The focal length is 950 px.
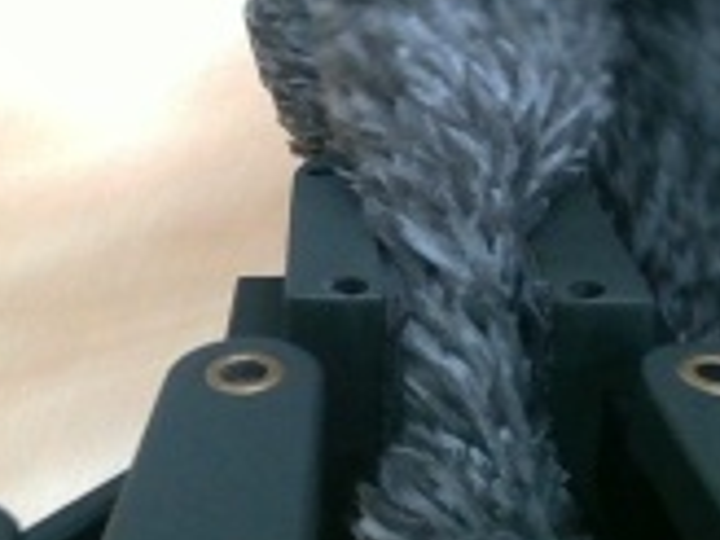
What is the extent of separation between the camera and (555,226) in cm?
9.6

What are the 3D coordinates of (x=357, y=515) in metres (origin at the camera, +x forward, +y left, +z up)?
(0.084, 0.000, -0.021)

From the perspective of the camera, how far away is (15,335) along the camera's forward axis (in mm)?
229

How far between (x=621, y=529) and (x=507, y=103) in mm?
42

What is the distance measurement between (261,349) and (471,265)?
0.02 m

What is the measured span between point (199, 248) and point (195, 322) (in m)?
0.02

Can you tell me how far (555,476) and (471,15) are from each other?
48mm

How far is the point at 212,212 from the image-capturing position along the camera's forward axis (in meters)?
0.26

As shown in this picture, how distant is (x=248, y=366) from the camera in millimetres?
79

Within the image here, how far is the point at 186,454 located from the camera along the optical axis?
0.222 ft

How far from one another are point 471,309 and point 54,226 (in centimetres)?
18.5

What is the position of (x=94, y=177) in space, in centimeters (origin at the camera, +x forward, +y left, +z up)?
(25.8, 7.2, 2.5)

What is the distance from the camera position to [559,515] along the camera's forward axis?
8.2 centimetres

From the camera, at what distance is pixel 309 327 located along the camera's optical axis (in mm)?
84

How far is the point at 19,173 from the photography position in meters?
0.26

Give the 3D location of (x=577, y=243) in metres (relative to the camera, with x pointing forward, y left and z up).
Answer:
(0.093, -0.021, 0.003)

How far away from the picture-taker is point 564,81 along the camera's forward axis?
10.1cm
